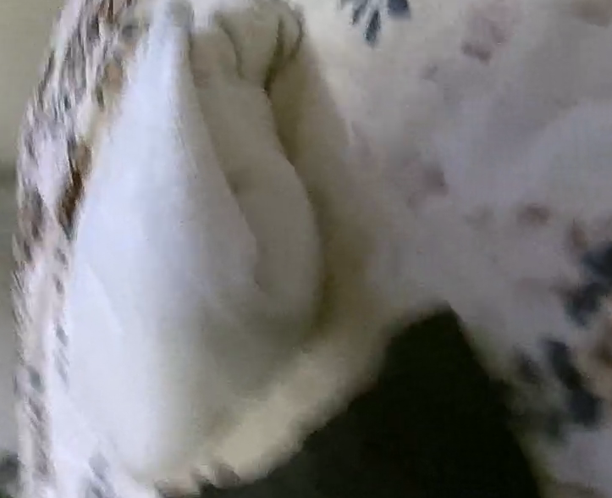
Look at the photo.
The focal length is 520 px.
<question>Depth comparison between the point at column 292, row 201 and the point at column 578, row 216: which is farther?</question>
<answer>point at column 292, row 201</answer>
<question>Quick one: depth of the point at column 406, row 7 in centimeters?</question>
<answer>20.0</answer>
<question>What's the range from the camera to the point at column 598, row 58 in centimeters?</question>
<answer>13.5</answer>
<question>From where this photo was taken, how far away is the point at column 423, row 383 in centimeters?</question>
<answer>16.4</answer>
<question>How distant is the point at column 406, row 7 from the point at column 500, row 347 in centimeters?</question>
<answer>14.3</answer>
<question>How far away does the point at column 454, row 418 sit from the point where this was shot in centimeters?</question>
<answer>15.2</answer>
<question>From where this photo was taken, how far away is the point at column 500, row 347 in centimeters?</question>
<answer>14.9</answer>
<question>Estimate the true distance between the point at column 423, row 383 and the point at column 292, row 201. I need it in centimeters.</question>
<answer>8.8</answer>
